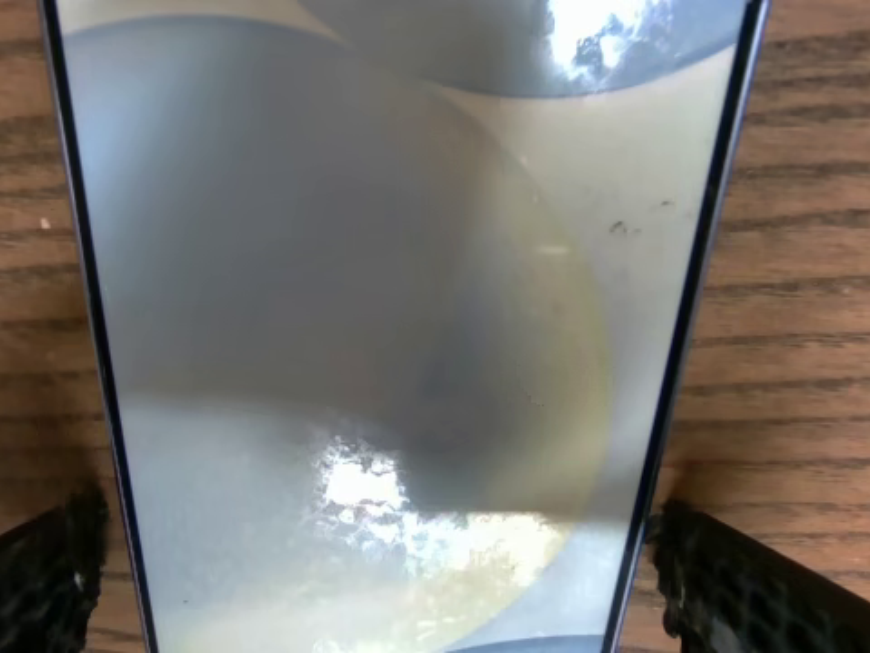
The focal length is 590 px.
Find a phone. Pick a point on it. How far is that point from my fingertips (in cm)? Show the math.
Where the fingertips would meet: pixel (380, 536), depth: about 9.5 cm
Phone: pixel (397, 184), depth: about 6.9 cm
Ahead = object depth - fingertip depth = 6.9 - 9.5 = -2.6 cm
Right of the fingertips: about 0.2 cm
Down from the fingertips: about -5.1 cm
Total distance = sqrt(ahead^2 + right^2 + down^2) = sqrt((-2.6)^2 + 0.2^2 + (-5.1)^2) = 5.7 cm
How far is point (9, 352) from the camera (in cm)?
8.5
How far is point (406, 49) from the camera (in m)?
0.064
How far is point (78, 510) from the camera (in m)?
0.091
